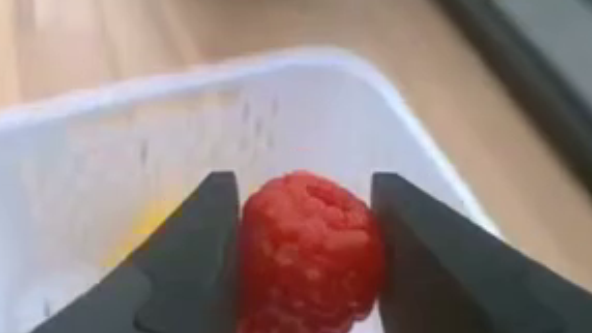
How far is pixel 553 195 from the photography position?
1.091ft

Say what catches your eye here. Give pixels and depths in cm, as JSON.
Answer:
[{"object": "red berry", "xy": [305, 263], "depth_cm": 9.4}]

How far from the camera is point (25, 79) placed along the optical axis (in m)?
0.323

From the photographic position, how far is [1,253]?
0.225 m

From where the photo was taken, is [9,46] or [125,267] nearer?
[125,267]

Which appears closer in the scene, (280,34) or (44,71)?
(44,71)

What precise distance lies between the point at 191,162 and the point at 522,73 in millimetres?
199

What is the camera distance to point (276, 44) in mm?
366

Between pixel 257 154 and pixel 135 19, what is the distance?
5.78 inches

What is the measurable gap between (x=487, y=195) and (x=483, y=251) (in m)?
0.252

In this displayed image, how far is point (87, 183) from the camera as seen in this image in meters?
0.231

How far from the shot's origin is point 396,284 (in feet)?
0.309

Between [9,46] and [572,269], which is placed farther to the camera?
[9,46]

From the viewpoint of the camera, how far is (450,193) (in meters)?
0.213

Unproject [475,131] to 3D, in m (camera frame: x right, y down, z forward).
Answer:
(0.089, -0.019, 0.350)

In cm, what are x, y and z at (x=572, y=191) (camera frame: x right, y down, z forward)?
(13.0, 1.1, 33.6)

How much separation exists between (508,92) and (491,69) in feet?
0.057

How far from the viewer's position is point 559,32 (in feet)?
6.227
